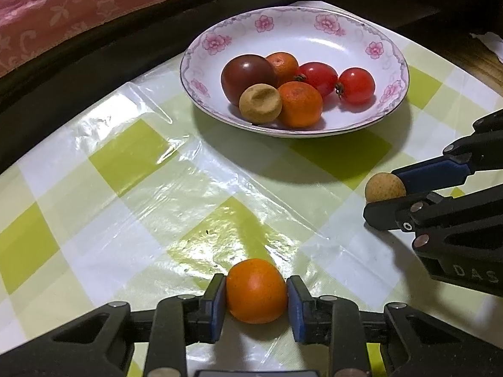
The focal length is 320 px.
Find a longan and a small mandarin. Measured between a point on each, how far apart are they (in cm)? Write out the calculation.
Longan: pixel (384, 186), depth ≈ 17.3 cm
Small mandarin: pixel (256, 290), depth ≈ 14.1 cm
Offset across the image ≈ 9.0 cm
Depth offset = 17.3 - 14.1 = 3.2 cm
Distance = √(offset across the image² + depth offset²) = √(9.0² + 3.2²) = 9.6 cm
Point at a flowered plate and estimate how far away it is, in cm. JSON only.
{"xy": [339, 41], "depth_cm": 26.6}
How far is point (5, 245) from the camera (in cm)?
18.6
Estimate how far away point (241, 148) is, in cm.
22.3
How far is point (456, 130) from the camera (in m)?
0.22
